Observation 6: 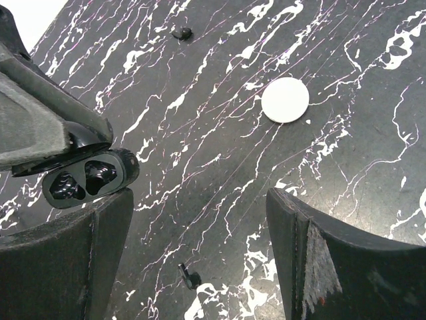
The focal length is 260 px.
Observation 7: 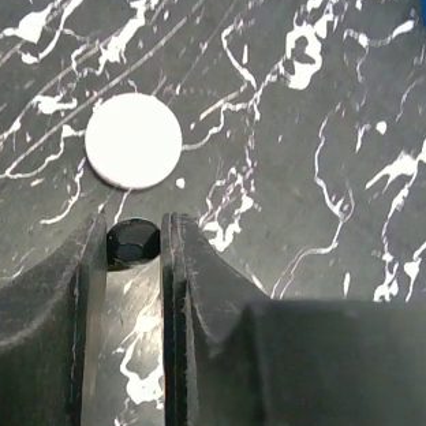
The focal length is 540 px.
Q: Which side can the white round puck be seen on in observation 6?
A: Right
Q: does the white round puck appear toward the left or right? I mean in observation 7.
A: Left
